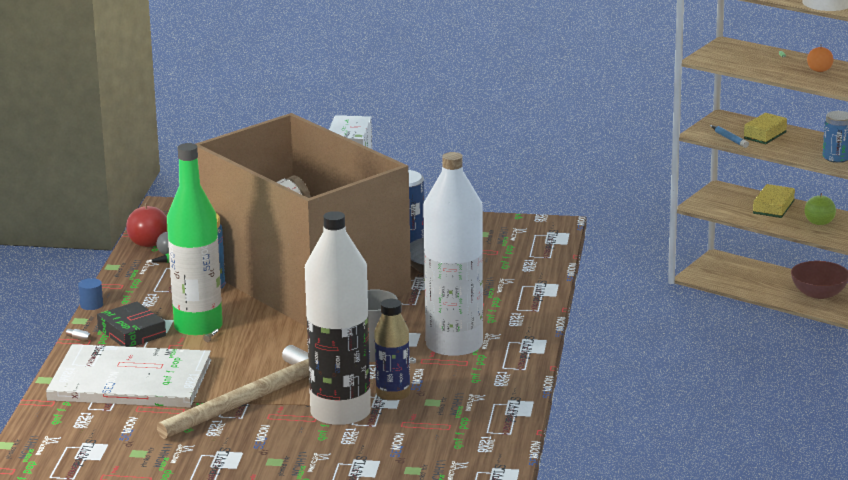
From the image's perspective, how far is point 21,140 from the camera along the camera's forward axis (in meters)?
5.905

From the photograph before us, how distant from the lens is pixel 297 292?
3.707 m

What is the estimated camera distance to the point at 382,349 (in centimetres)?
346.6

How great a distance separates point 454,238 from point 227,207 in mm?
441

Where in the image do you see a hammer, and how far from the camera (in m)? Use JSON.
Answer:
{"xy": [240, 394], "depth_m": 3.473}

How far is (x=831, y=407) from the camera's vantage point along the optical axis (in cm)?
521.9

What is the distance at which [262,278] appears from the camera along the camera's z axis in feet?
12.379

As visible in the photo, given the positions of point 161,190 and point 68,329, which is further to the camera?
point 161,190

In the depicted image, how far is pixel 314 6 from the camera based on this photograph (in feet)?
25.092

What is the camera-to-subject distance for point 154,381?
3.526 meters

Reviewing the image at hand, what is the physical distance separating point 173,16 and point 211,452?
14.307 ft

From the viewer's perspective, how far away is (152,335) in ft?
12.072

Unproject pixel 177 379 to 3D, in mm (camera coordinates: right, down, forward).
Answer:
(-365, 207, 3530)

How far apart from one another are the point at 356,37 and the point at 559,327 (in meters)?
3.781

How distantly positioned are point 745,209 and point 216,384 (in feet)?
7.950

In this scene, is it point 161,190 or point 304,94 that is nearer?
point 161,190

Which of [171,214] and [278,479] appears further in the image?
[171,214]

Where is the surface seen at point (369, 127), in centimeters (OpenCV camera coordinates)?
(-9.2, -19.1, 403.7)
